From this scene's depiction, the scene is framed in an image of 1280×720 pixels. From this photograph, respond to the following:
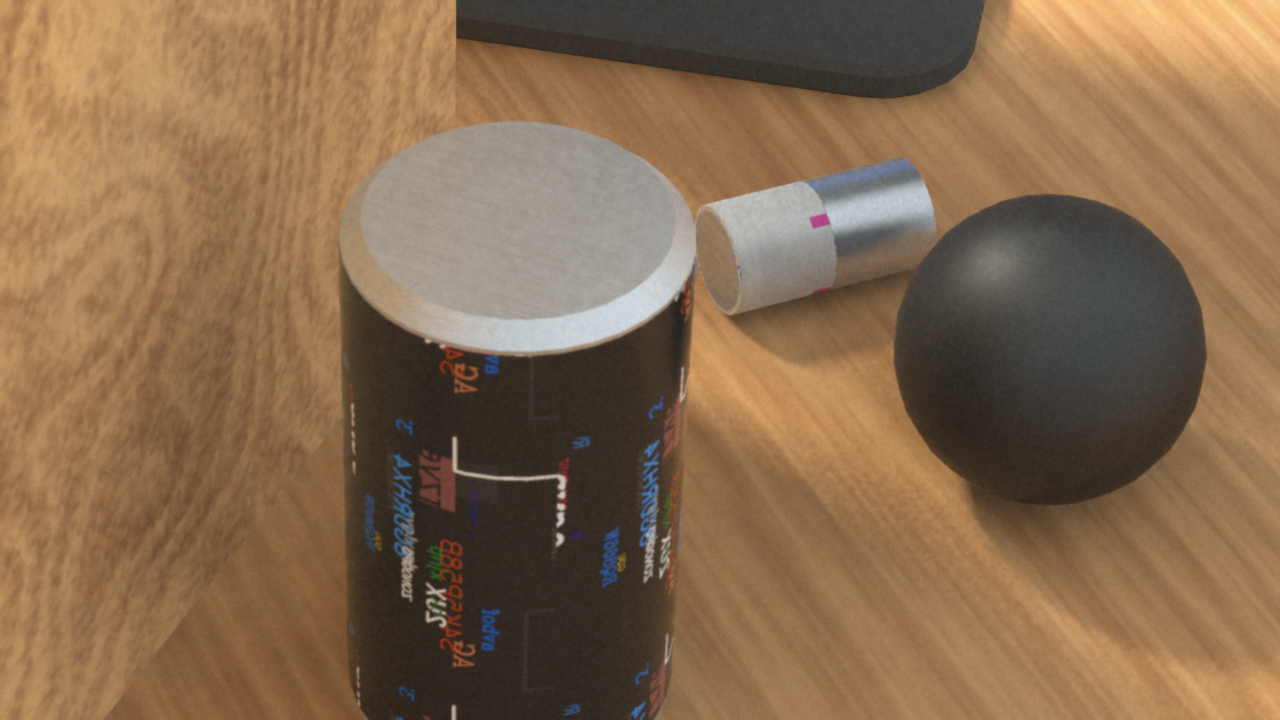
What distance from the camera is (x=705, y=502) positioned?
798 mm

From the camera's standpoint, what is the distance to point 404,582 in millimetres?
701

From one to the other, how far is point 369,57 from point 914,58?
0.613 feet

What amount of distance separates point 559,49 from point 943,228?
0.367 feet

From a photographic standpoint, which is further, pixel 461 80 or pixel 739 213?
pixel 461 80

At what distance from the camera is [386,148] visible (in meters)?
0.791

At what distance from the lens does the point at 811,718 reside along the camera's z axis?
2.464 feet

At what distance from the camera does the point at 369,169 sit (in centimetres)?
78.6

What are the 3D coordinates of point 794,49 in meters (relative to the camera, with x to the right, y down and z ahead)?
(0.038, -0.077, 0.907)

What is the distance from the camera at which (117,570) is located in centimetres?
72.8

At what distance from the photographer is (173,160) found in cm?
69.4

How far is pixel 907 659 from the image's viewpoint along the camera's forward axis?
2.509 feet

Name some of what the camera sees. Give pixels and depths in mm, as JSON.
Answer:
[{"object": "can", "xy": [514, 426], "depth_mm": 666}, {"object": "ball", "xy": [1050, 349], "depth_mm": 756}]

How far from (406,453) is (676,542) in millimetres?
68

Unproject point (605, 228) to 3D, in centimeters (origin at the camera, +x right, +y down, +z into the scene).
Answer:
(-0.6, -2.4, 67.5)

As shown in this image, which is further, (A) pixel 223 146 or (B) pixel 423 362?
(A) pixel 223 146

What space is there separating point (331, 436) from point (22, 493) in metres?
0.140

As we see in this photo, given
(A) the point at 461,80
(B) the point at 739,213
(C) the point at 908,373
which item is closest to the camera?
(C) the point at 908,373
